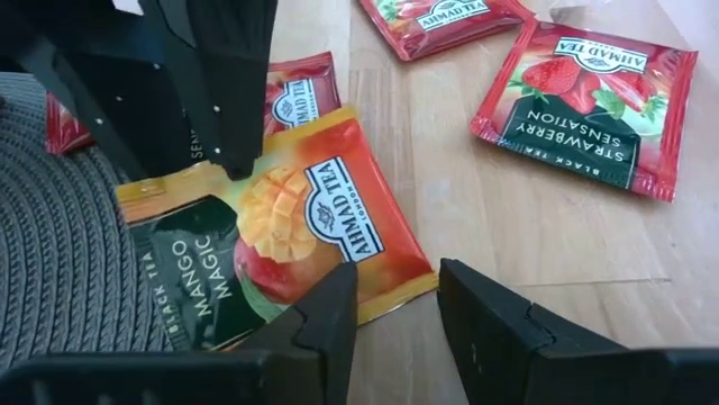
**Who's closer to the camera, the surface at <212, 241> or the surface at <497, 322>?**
Looks like the surface at <497, 322>.

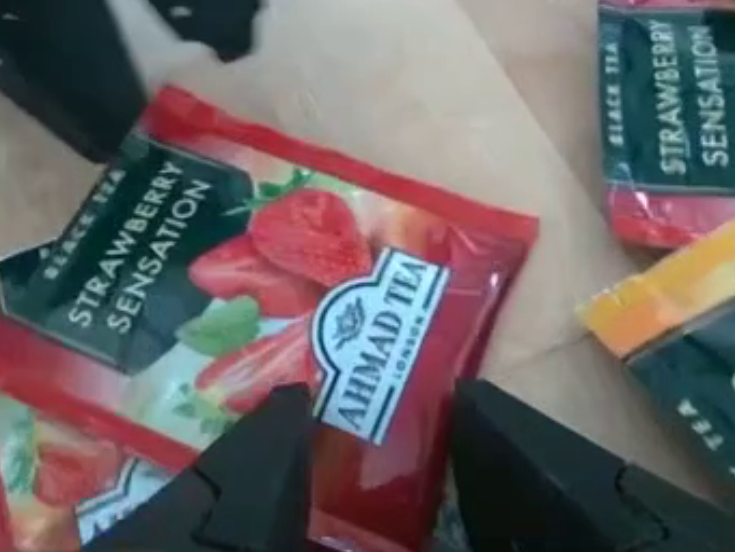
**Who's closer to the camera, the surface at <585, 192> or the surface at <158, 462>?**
Looks like the surface at <158, 462>.

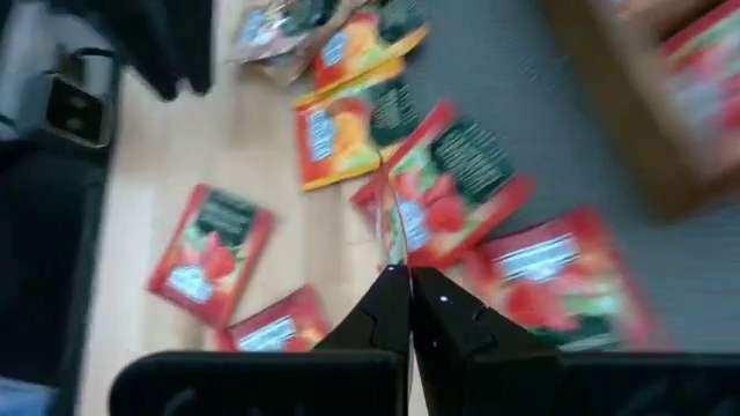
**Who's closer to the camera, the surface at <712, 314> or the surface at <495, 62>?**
Looks like the surface at <712, 314>.

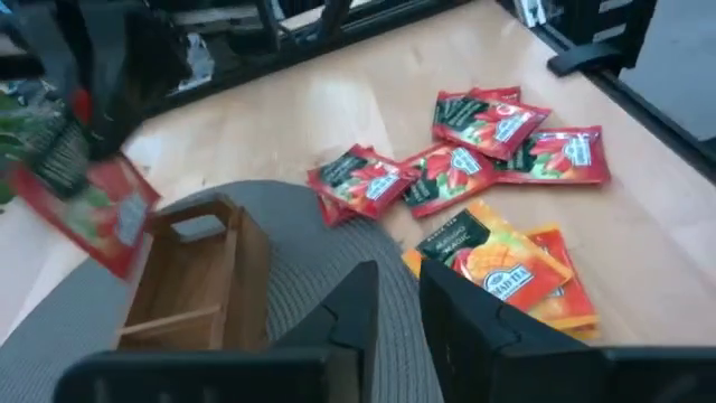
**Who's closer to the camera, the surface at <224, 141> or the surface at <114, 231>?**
Looks like the surface at <114, 231>.

